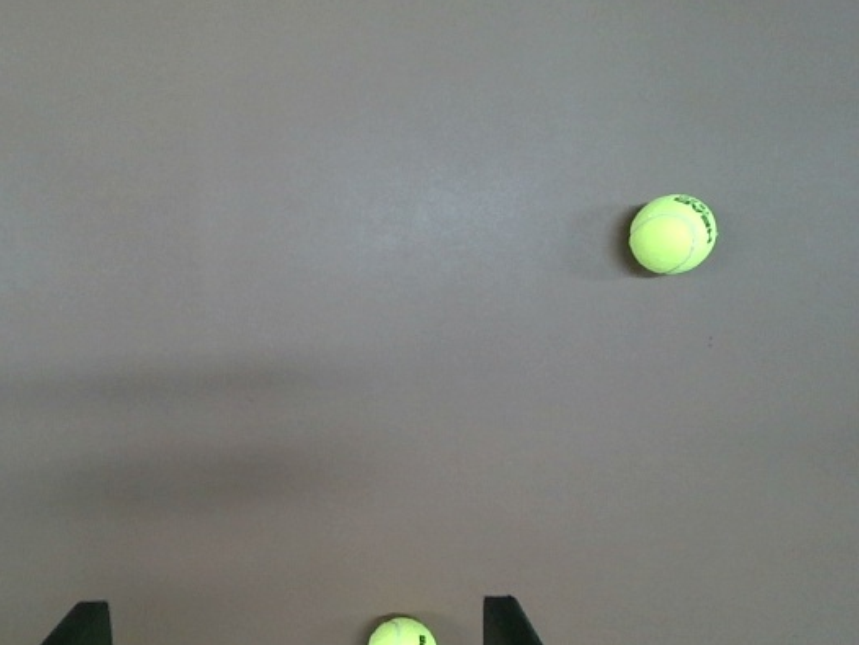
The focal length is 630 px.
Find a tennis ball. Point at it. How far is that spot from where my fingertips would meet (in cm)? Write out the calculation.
Where the fingertips would meet: pixel (298, 608), depth ≈ 16.4 cm
Tennis ball: pixel (675, 227), depth ≈ 51.8 cm
Forward = object depth - fingertip depth = 51.8 - 16.4 = 35.4 cm
Right of the fingertips ≈ 28.7 cm
Down from the fingertips ≈ -18.4 cm
Total distance = sqrt(forward^2 + right^2 + down^2) = sqrt(35.4^2 + 28.7^2 + (-18.4)^2) = 49.1 cm
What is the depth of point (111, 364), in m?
0.586
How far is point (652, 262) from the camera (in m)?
0.538
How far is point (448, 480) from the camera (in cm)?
60.4
